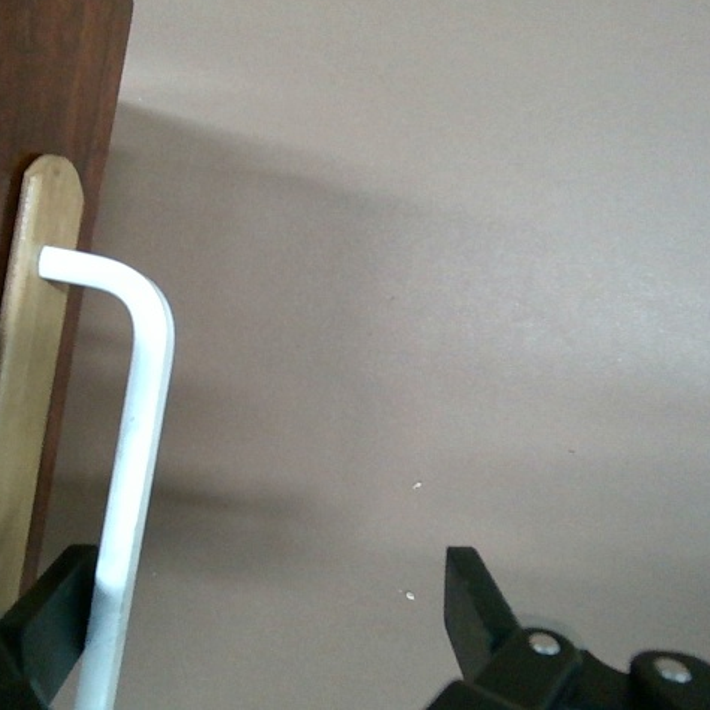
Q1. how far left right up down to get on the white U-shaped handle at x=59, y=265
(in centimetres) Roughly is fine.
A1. left: 5 cm / up: 9 cm

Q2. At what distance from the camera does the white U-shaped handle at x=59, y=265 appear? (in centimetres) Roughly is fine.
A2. around 13 cm

